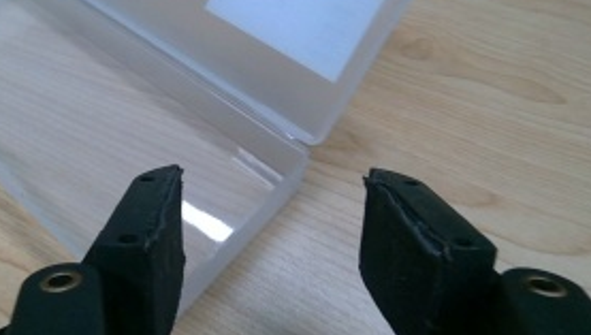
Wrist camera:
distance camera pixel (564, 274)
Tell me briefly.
15.5 cm.
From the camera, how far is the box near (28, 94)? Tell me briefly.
17.3 cm.
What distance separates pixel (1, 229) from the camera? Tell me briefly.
Roughly 14.3 cm.
